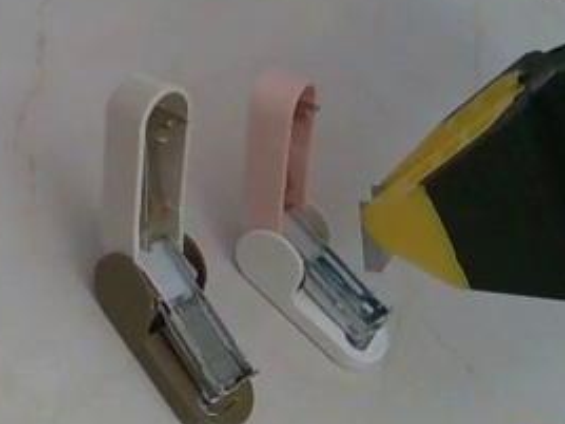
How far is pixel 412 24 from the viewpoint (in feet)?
1.601

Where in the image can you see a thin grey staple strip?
[374, 247]

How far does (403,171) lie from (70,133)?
119mm

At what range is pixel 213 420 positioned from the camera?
0.841ft

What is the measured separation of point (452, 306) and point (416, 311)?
22 mm

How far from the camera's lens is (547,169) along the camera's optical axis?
0.763ft

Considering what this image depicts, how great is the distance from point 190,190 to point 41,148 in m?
0.061

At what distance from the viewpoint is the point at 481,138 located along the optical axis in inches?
9.32

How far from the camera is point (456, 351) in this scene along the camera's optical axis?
1.146 ft

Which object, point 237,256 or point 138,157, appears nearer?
point 138,157

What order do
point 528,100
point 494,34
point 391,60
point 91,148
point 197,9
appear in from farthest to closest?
point 494,34
point 391,60
point 197,9
point 91,148
point 528,100

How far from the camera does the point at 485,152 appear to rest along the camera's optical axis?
0.236 m

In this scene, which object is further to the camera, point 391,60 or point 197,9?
point 391,60

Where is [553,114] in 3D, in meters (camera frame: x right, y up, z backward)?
(0.070, 0.026, -0.232)

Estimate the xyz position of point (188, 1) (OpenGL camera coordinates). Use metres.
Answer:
(-0.044, 0.100, -0.387)

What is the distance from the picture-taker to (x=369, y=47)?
45.0 cm

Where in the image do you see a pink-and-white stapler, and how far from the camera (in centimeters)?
(306, 268), 30.2 centimeters

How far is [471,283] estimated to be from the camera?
25.6cm

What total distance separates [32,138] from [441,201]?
14.2 cm

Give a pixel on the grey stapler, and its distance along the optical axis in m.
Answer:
(176, 298), 0.258 m
